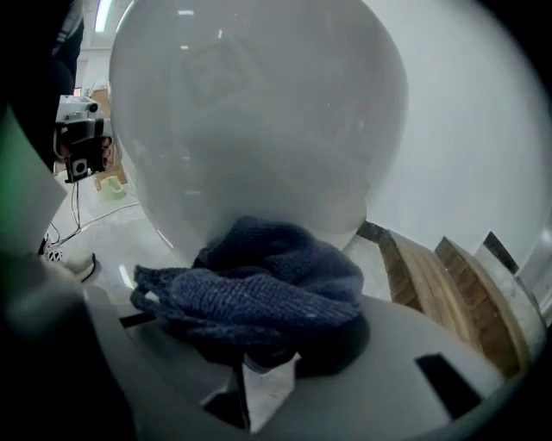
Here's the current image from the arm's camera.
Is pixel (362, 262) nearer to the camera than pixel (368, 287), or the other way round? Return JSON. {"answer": "pixel (368, 287)"}
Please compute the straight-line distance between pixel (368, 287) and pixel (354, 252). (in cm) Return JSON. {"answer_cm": 18.1}
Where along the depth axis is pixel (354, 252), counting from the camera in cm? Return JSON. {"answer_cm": 52.5}
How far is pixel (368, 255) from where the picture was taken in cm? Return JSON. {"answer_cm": 52.5}
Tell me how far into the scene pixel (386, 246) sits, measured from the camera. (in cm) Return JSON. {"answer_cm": 52.0}
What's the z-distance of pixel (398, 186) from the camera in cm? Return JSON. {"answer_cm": 47.3}
